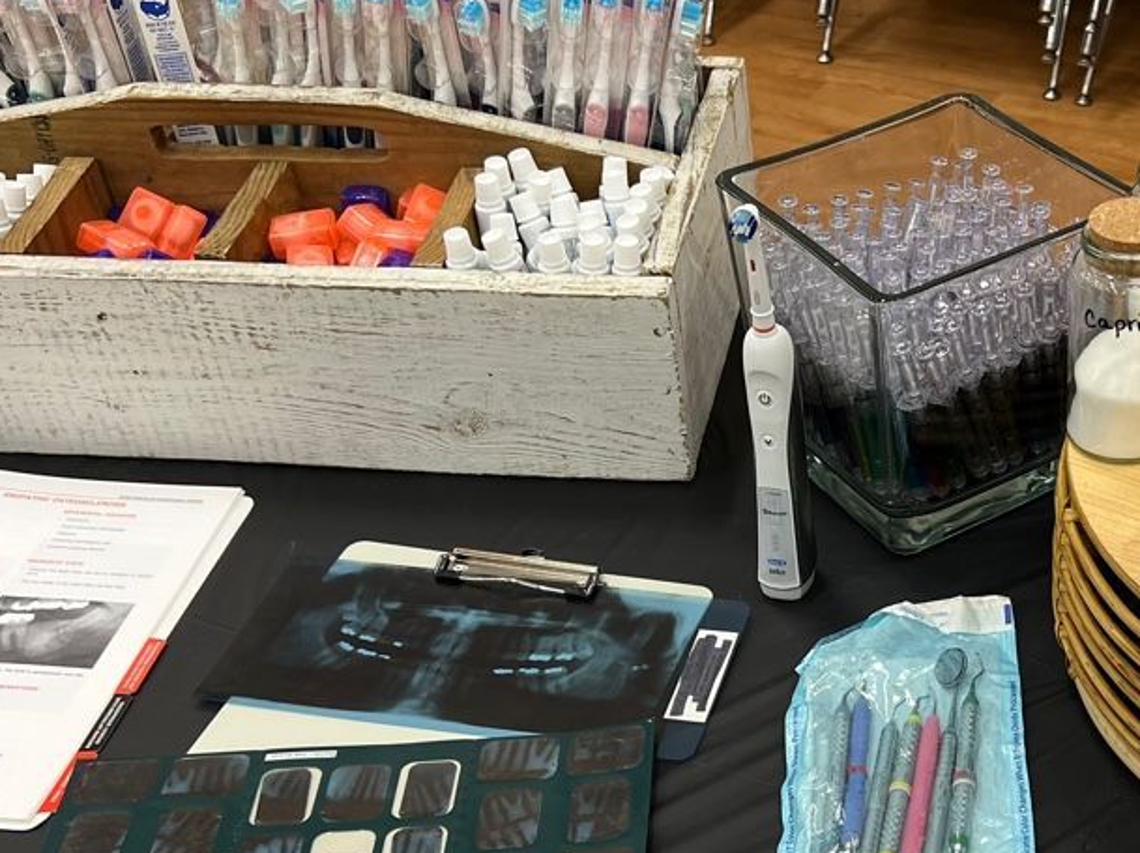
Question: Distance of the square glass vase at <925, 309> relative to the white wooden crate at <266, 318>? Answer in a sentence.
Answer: Between the white wooden crate at <266, 318> and the square glass vase at <925, 309>, the distance is 12.8 inches.

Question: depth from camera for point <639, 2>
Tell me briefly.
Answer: The camera depth at point <639, 2> is 46.6 inches.

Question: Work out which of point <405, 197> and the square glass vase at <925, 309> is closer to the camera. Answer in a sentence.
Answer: In this photo, of point <405, 197> and the square glass vase at <925, 309>, the one closer to the camera is the square glass vase at <925, 309>.

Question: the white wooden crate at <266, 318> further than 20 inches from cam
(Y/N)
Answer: Y

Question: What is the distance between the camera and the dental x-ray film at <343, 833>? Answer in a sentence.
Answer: In camera coordinates, the dental x-ray film at <343, 833> has a depth of 39.2 inches.

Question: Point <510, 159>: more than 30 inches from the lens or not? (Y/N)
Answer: Y

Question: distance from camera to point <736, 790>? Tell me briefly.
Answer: Point <736, 790> has a depth from the camera of 39.8 inches.

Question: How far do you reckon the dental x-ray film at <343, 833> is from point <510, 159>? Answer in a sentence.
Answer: A straight line from the dental x-ray film at <343, 833> to point <510, 159> would be 14.9 inches long.

